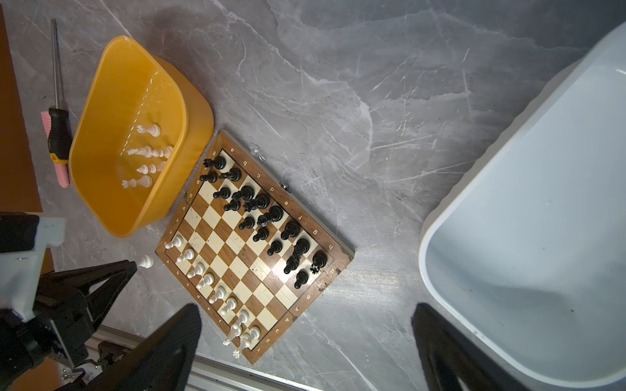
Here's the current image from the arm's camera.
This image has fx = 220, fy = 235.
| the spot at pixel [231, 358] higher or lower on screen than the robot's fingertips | lower |
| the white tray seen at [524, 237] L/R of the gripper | right |
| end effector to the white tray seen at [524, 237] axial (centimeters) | 11.2 |
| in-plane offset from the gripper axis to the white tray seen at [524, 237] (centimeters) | right 22.2, down 5.2 |
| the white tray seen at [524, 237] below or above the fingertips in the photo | above |
